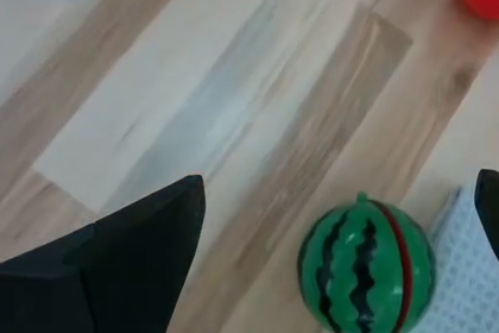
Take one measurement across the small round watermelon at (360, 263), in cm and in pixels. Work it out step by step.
Real span ≈ 6.2 cm
Endpoints: (297, 263), (433, 263)
Span in the image = 433 − 297 = 136 px
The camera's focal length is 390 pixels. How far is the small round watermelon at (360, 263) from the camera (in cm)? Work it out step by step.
Distance = focal length × real span ÷ span in the image = 390 × 6.2 ÷ 136 = 17.8 cm
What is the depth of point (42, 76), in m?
0.214
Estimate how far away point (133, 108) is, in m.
0.216
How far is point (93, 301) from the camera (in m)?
0.060
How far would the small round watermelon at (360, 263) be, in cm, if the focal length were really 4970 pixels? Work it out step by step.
Distance = focal length × real span ÷ span in the image = 4970 × 6.2 ÷ 136 = 226.6 cm
